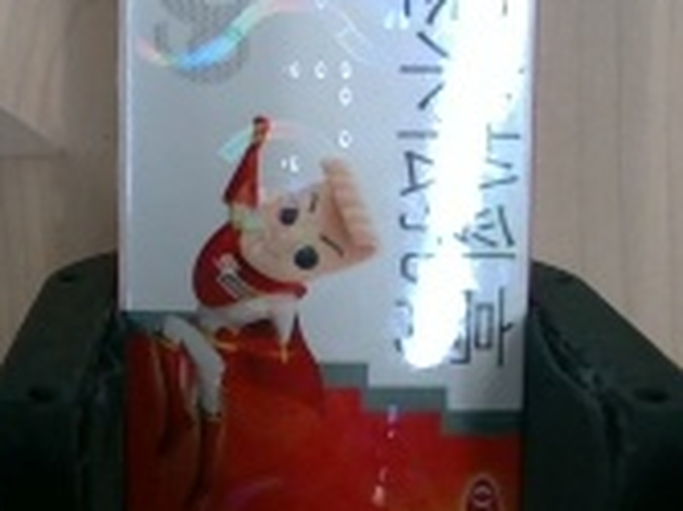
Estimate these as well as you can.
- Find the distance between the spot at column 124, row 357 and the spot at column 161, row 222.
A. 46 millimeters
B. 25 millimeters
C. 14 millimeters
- C. 14 millimeters
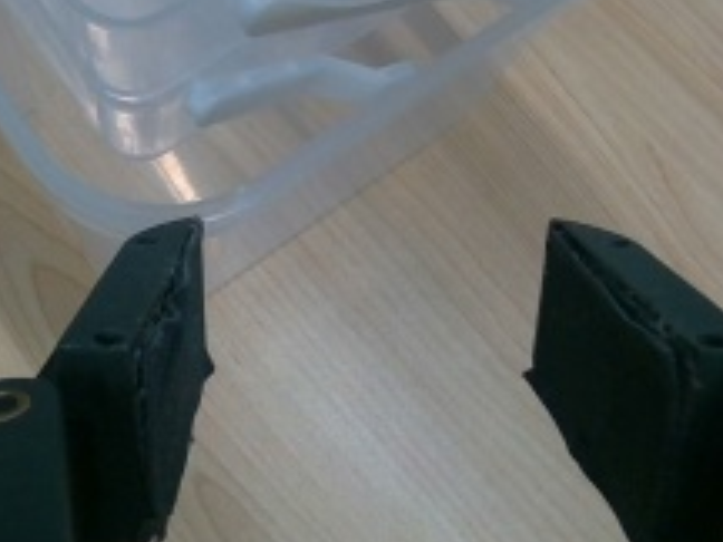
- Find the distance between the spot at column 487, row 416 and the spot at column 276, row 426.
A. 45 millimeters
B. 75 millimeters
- B. 75 millimeters
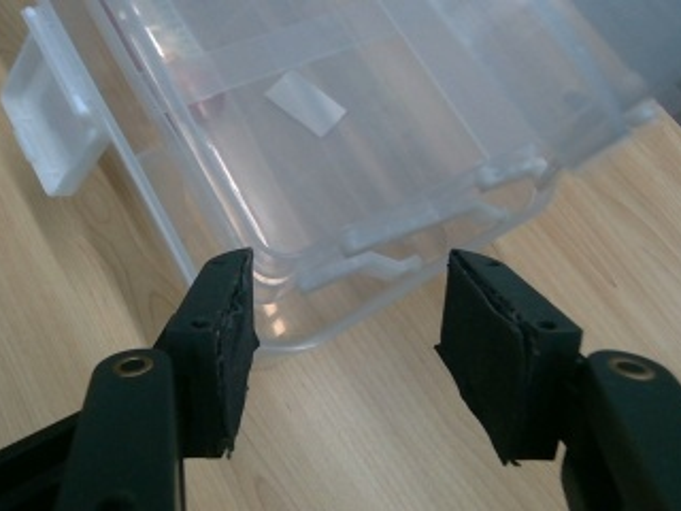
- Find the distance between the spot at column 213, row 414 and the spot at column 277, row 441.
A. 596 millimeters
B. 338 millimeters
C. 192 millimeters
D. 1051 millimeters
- C. 192 millimeters
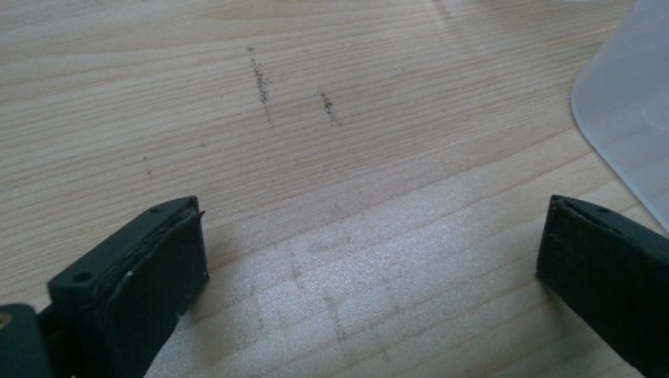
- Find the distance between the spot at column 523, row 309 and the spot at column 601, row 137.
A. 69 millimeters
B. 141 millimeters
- A. 69 millimeters
